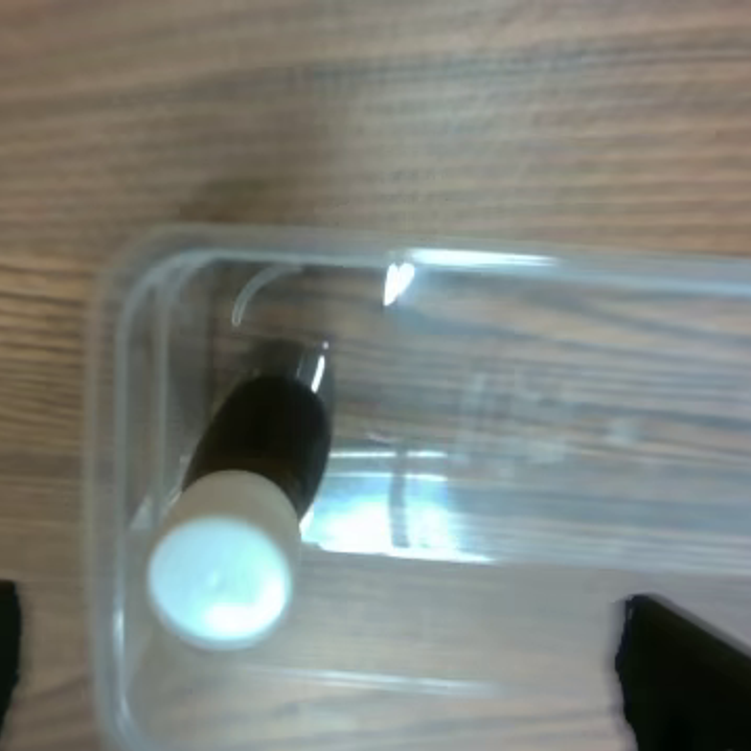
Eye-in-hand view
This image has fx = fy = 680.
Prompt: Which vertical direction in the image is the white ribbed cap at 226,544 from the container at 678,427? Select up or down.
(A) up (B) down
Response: B

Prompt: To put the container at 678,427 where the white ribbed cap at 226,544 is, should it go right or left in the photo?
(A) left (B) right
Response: A

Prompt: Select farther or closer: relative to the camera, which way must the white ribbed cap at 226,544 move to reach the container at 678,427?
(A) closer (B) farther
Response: B

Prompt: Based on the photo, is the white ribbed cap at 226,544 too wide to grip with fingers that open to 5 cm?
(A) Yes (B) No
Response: B

